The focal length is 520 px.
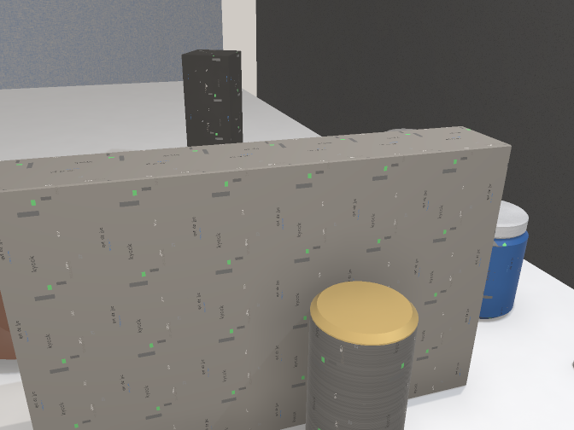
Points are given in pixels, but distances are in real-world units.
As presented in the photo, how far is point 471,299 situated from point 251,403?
7.09 inches

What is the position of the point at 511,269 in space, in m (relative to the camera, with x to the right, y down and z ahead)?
(0.212, 0.051, 0.497)

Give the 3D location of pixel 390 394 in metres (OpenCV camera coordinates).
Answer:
(0.062, 0.107, 0.312)

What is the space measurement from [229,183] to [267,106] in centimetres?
118.4

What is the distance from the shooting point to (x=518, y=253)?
1.623 feet

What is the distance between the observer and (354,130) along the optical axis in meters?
1.258

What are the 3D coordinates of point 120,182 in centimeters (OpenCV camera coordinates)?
(-8.9, -1.8, 27.9)

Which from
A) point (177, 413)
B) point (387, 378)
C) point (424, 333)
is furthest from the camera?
point (424, 333)

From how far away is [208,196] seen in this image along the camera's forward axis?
0.298 metres

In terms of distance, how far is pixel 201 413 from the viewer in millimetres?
357

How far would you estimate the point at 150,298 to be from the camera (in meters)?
0.312

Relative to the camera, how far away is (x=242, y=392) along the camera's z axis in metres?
0.362

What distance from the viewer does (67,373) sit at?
31.3 centimetres

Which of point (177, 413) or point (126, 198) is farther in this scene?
point (177, 413)

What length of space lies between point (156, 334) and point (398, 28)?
34.82 inches

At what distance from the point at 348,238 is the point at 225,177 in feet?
0.306

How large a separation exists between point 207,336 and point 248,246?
0.066 metres

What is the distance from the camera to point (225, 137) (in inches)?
30.85

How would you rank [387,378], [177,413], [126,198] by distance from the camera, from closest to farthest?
[126,198] → [387,378] → [177,413]

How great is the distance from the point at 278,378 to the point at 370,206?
13.8cm

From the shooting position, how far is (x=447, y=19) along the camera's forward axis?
0.891 metres

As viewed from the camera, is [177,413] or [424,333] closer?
[177,413]
